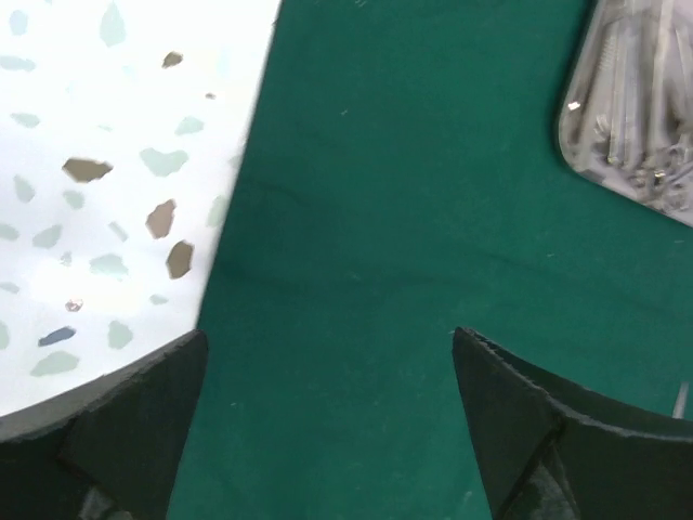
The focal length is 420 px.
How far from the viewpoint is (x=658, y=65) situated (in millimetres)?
316

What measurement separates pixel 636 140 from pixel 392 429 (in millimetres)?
285

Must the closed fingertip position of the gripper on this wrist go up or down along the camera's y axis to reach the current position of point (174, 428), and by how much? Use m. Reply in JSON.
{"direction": "down", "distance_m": 0.022}

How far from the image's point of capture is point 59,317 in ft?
0.682

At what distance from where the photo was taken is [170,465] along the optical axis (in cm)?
11.4

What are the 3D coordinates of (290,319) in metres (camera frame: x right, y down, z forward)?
(-0.037, 0.033, 0.249)

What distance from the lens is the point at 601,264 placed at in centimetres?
33.3

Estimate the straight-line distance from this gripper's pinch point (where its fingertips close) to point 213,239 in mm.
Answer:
110

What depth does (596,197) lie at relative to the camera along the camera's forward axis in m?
0.318

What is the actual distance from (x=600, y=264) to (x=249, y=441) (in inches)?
11.47

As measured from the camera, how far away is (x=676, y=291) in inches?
14.73

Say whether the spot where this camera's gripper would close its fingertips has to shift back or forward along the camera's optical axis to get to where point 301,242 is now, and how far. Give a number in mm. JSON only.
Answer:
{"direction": "forward", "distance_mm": 95}

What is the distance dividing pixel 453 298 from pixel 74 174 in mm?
229

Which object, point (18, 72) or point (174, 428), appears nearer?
point (174, 428)

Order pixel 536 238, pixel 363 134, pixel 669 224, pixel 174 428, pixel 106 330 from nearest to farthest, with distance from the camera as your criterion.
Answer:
pixel 174 428 < pixel 106 330 < pixel 363 134 < pixel 536 238 < pixel 669 224

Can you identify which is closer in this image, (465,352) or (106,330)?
(465,352)

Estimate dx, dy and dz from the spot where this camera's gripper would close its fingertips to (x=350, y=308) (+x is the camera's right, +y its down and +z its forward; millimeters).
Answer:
(6, 3, 113)

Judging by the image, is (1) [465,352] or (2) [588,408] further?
(1) [465,352]

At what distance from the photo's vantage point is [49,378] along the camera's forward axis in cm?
21.2

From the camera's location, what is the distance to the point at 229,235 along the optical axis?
22.8 centimetres

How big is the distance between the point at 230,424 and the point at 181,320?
0.070m

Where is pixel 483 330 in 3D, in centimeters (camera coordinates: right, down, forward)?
(9.3, 4.8, 30.2)

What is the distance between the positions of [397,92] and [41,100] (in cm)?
17.9

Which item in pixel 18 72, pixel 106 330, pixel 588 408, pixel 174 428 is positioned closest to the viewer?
pixel 588 408

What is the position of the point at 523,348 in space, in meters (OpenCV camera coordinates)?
(0.129, 0.064, 0.320)

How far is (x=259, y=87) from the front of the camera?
22.0 centimetres

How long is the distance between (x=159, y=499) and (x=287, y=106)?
188 millimetres
